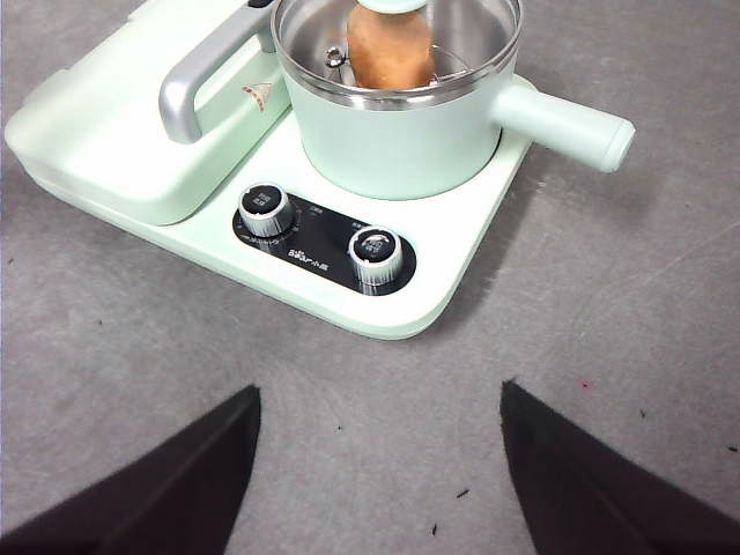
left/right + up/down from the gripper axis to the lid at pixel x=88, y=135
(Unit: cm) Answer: 20.7 cm left and 3.0 cm up
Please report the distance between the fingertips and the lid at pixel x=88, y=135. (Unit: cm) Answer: 34.9 cm
